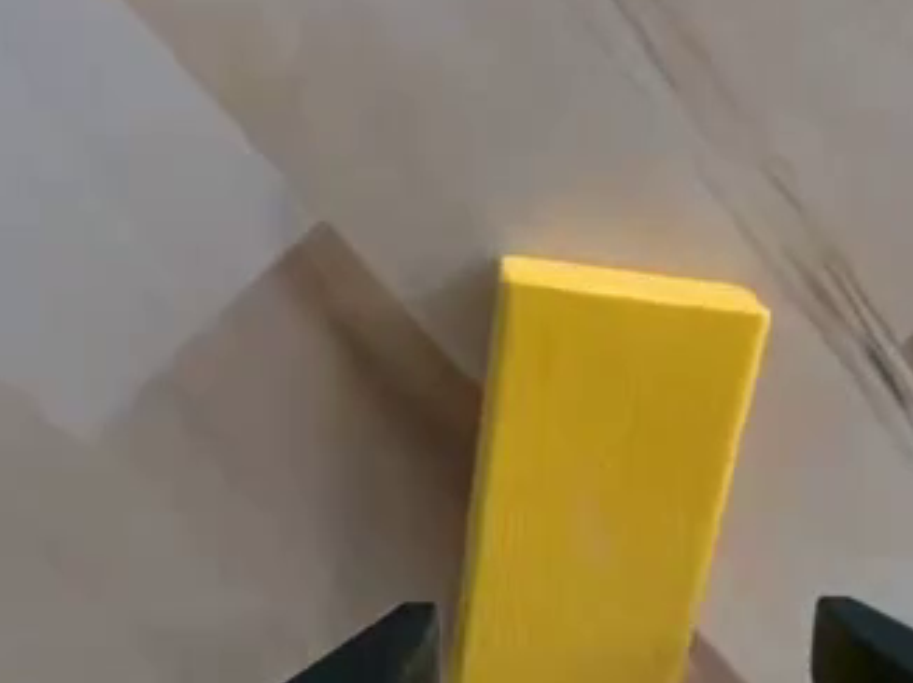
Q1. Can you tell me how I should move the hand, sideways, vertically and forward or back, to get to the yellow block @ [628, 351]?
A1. left by 0.2 centimetres, up by 3.5 centimetres, back by 0.0 centimetres

